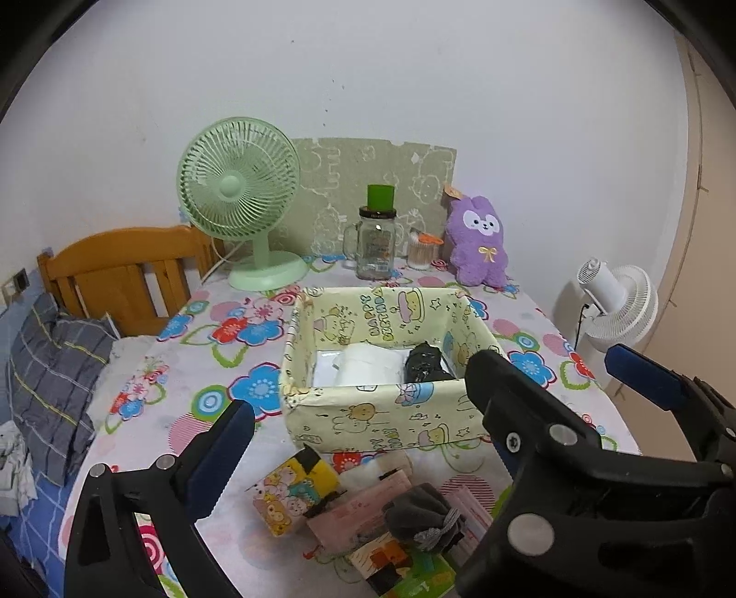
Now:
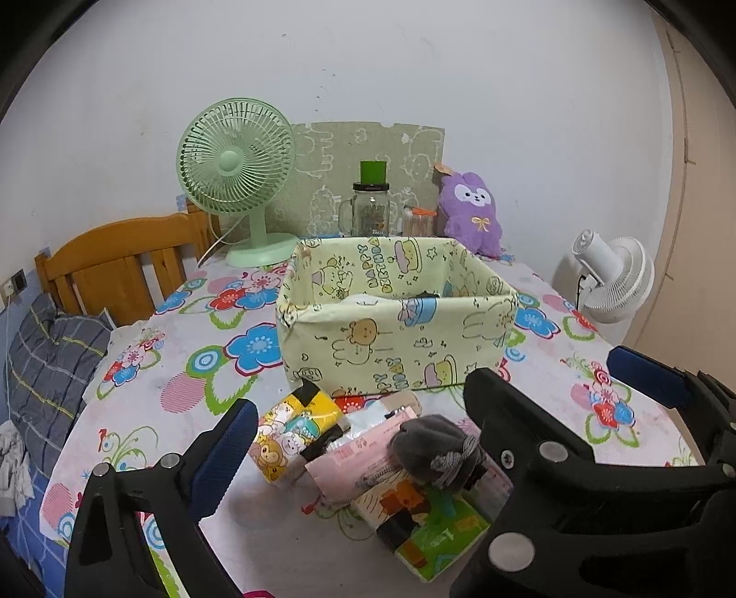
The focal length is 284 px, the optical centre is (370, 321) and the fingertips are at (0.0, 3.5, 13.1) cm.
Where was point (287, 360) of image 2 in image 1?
[290, 426]
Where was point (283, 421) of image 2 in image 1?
[287, 484]
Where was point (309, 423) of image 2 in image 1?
[310, 490]
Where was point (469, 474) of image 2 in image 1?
[447, 543]
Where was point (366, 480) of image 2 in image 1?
[359, 537]
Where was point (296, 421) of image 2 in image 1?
[299, 486]
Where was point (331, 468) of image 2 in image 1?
[329, 524]
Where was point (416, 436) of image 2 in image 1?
[403, 513]
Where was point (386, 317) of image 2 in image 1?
[384, 401]
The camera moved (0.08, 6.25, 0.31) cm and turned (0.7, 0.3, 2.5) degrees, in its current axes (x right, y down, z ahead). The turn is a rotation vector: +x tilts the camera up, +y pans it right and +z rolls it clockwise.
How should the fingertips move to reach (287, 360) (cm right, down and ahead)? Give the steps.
Match in image 1: (290, 426)
Lens distortion: too large to triangulate
Depth ~ 21.0 cm
Right of the camera ~ -6.4 cm
Down from the camera ~ 3.0 cm
From the fingertips = (right, down, depth) - fingertips = (-6.4, 3.0, 21.0) - (0.0, 3.5, 13.1) = (-6.4, -0.5, 7.9) cm
Would the fingertips close on that exact spot? no
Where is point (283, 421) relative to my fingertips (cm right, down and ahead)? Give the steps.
Match in image 1: (287, 484)
Lens distortion: too large to triangulate
Depth ~ 18.6 cm
Right of the camera ~ -6.2 cm
Down from the camera ~ 7.1 cm
From the fingertips = (right, down, depth) - fingertips = (-6.2, 7.1, 18.6) - (0.0, 3.5, 13.1) = (-6.2, 3.6, 5.5) cm
Would the fingertips close on that exact spot? no
